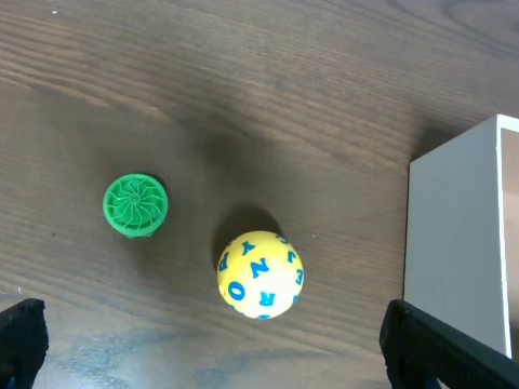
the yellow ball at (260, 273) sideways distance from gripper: 35 mm to the right
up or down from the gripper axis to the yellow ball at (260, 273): down
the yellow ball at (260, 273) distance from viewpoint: 244 mm
